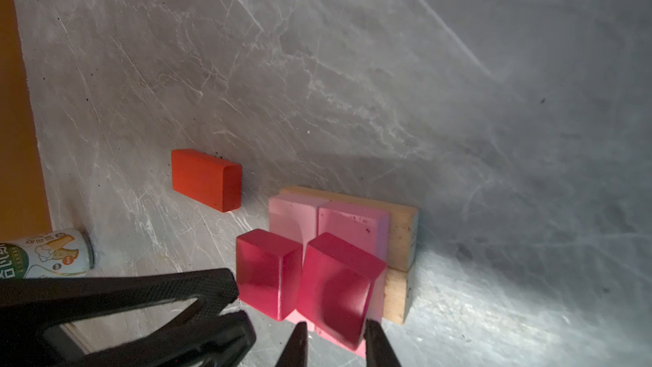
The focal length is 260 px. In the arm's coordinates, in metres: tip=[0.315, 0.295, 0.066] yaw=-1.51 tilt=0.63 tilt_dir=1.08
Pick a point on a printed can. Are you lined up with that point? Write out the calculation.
Printed can: pixel (34, 256)
Where the gripper would land if lowered straight down: (340, 328)
Error right in the image ≈ -0.407 m
Error up in the image ≈ -0.058 m (measured in the arm's xy plane; from this camera angle, the point appears above the landing spot)
Image right, in the arm's axes = (cos(yaw), sin(yaw)) = (cos(-1.51), sin(-1.51)) = (0.061, -0.998)
Image up, in the arm's axes = (-sin(yaw), cos(yaw)) = (0.998, 0.061)
Move = error right × image right + error up × image up = -0.407 × (0.061, -0.998) + (-0.058) × (0.998, 0.061) = (-0.083, 0.403) m
Goal = tip + move = (0.315, 0.295) + (-0.083, 0.403) = (0.232, 0.698) m
Distance to move = √((-0.083)² + 0.403²) = 0.411 m
Lined up (within 0.02 m)? 0.411 ≥ 0.02, so no
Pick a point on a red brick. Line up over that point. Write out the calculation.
Red brick: pixel (207, 180)
Where the gripper would land if lowered straight down: (340, 328)
Error right in the image ≈ -0.122 m
Error up in the image ≈ 0.040 m
Image right, in the arm's axes = (cos(yaw), sin(yaw)) = (cos(-1.51), sin(-1.51)) = (0.061, -0.998)
Image up, in the arm's axes = (-sin(yaw), cos(yaw)) = (0.998, 0.061)
Move = error right × image right + error up × image up = -0.122 × (0.061, -0.998) + 0.040 × (0.998, 0.061) = (0.032, 0.124) m
Goal = tip + move = (0.315, 0.295) + (0.032, 0.124) = (0.347, 0.419) m
Distance to move = √(0.032² + 0.124²) = 0.128 m
Already lined up (within 0.02 m)? 0.128 ≥ 0.02, so no
